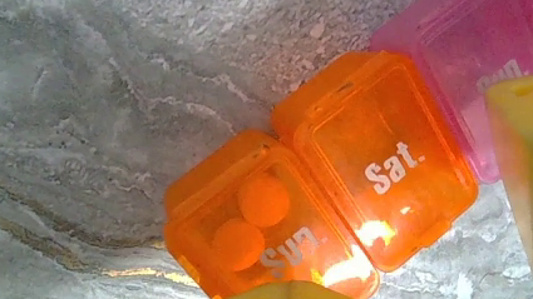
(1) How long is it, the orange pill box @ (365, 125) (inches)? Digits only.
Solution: 1.7
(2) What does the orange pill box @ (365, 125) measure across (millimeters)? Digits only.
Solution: 28
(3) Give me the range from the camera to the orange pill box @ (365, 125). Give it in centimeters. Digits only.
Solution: 9.4
